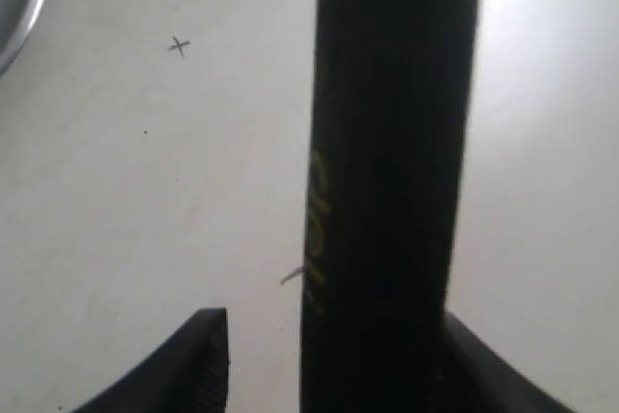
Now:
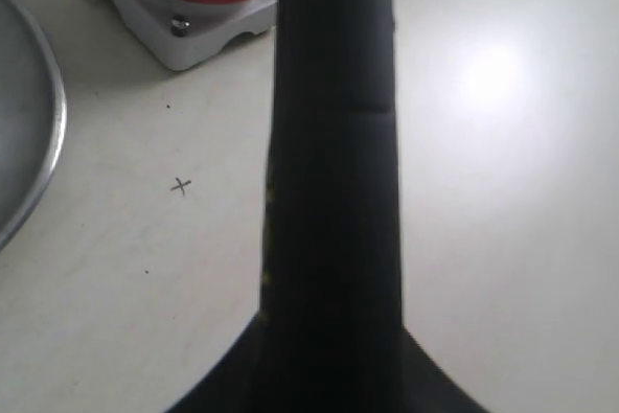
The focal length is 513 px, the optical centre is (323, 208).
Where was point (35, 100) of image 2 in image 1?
out of view
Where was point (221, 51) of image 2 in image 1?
out of view
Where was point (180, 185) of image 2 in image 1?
[178, 45]
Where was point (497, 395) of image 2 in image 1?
[504, 278]
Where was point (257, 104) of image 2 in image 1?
out of view
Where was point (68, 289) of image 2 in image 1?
[60, 144]
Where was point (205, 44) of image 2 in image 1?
out of view
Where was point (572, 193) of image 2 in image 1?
[592, 86]
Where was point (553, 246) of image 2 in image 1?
[569, 137]
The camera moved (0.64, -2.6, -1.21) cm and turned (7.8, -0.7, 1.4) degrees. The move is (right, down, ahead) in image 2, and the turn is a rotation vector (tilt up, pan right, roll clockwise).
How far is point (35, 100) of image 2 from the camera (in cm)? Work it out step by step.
Match in image 1: out of view, so can't triangulate
Estimated depth ≈ 21.6 cm
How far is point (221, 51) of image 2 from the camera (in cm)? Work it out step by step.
Match in image 1: out of view, so can't triangulate
Estimated depth ≈ 28.0 cm
